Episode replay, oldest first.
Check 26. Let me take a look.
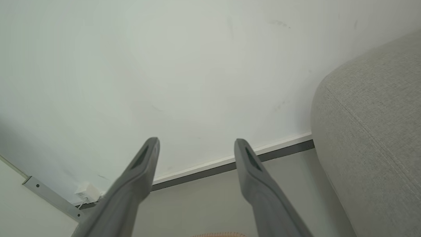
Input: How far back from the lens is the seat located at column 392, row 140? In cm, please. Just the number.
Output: 23
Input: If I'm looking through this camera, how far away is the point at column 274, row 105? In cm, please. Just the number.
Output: 60
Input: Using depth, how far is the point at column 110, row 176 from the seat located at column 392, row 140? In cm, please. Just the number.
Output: 97
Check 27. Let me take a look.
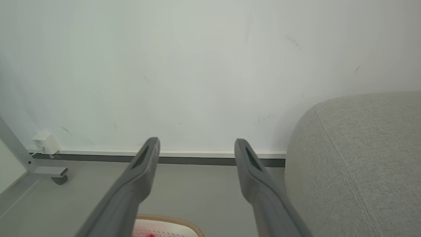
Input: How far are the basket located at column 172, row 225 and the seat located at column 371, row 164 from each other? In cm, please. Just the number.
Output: 40
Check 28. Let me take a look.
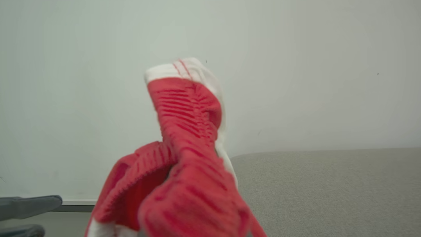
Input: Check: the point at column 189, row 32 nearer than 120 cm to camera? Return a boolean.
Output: true
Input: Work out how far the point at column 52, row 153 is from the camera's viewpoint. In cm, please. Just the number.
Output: 68
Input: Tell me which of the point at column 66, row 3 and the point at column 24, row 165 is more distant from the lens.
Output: point at column 24, row 165
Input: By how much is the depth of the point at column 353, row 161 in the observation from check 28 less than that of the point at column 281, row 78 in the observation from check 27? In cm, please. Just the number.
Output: 8
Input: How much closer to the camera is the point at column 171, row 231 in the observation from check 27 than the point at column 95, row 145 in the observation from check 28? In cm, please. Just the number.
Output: 24
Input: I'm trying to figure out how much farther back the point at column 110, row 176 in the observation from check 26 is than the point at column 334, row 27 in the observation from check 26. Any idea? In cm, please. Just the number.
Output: 38
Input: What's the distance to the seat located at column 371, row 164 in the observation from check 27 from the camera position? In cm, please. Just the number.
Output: 25
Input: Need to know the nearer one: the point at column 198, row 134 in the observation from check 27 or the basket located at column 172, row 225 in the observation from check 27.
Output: basket located at column 172, row 225 in the observation from check 27
